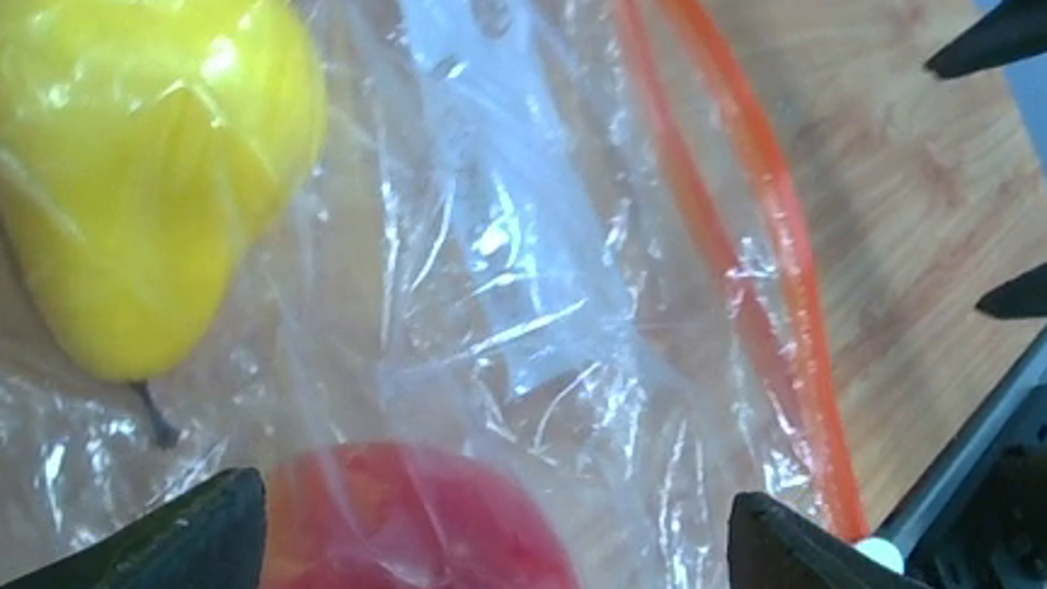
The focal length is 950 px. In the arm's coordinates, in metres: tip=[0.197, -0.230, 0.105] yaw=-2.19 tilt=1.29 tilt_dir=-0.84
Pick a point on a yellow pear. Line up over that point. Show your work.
Yellow pear: pixel (132, 124)
Spot straight below the gripper: (400, 528)
Gap right in the picture ≈ -0.056 m
Gap up in the picture ≈ 0.066 m
Picture right, in the arm's axes = (cos(yaw), sin(yaw)) = (cos(-2.19), sin(-2.19)) = (-0.580, -0.814)
Picture up, in the arm's axes = (-sin(yaw), cos(yaw)) = (0.814, -0.580)
Move = gap right × picture right + gap up × picture up = -0.056 × (-0.580, -0.814) + 0.066 × (0.814, -0.580) = (0.086, 0.007) m
Target = tip + move = (0.197, -0.230) + (0.086, 0.007) = (0.283, -0.223) m
Distance to move = √(0.086² + 0.007²) = 0.086 m
Lined up to begin with (within 0.02 m)? 0.086 ≥ 0.02, so no
